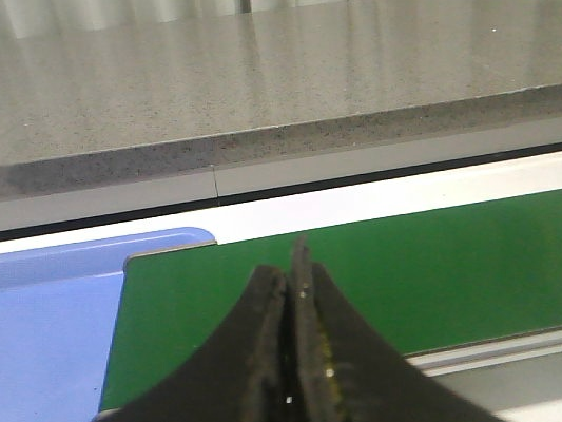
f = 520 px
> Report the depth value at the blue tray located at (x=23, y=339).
Roughly 0.473 meters from the viewpoint.
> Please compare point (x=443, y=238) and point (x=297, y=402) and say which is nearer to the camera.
Point (x=297, y=402) is closer.
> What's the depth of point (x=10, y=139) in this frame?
It's roughly 0.626 meters from the lens.
